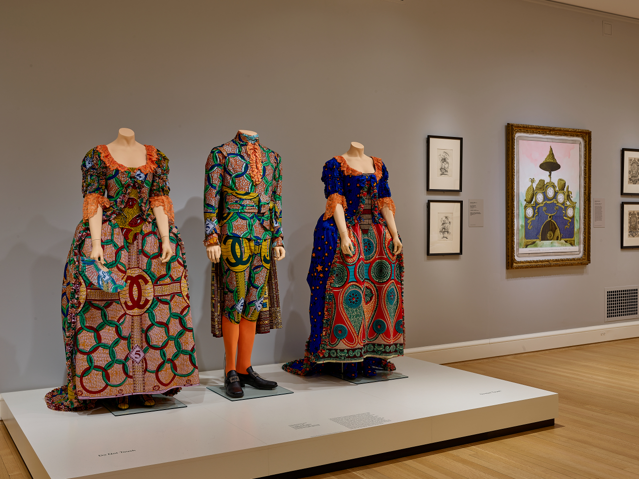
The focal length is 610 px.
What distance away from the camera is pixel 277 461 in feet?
9.23

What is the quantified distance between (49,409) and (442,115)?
12.8ft

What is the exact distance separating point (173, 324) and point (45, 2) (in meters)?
2.28

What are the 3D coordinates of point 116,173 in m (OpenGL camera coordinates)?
(-1.11, 0.36, -3.35)

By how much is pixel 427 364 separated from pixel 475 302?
1.18 meters

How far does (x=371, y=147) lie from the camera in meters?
5.12

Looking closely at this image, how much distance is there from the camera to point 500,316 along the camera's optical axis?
5766 mm

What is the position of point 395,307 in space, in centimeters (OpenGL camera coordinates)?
(51, -46, -414)

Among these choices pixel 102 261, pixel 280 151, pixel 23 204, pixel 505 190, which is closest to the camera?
pixel 102 261

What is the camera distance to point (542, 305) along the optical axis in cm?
602

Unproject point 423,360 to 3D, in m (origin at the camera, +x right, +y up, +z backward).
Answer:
(0.83, -0.97, -4.88)

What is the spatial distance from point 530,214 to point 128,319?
406 cm

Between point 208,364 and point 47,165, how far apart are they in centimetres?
178

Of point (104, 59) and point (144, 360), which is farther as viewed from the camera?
point (104, 59)

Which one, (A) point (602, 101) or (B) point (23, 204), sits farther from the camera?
(A) point (602, 101)

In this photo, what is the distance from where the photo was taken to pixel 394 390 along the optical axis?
3.87 meters

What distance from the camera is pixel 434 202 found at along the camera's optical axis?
212 inches

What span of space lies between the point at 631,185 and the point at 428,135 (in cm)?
273

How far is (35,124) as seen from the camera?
12.9 feet

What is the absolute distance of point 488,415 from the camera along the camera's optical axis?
11.3ft

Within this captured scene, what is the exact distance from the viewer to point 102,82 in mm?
4109

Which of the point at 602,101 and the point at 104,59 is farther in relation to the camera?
the point at 602,101

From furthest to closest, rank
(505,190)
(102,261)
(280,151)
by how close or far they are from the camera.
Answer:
(505,190), (280,151), (102,261)
